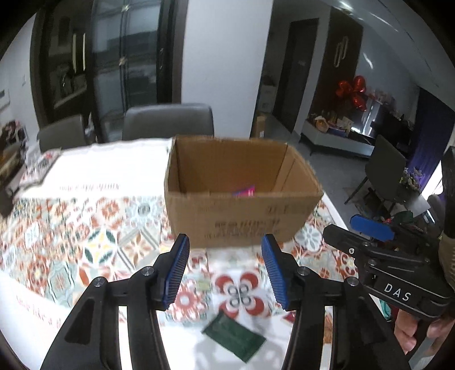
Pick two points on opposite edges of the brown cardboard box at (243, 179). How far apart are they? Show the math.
True span ~ 19.6 cm
Opposite edges: (243, 140), (243, 245)
Apparent span = 245 - 140 = 105 px
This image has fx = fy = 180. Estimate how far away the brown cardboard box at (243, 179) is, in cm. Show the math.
Depth = focal length * true span / apparent span = 180 * 19.6 / 105 = 33.6 cm
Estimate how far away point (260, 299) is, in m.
0.26
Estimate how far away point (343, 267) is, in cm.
30.1
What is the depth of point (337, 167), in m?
2.09
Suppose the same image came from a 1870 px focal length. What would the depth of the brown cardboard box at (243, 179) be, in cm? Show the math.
Depth = focal length * true span / apparent span = 1870 * 19.6 / 105 = 349.1 cm
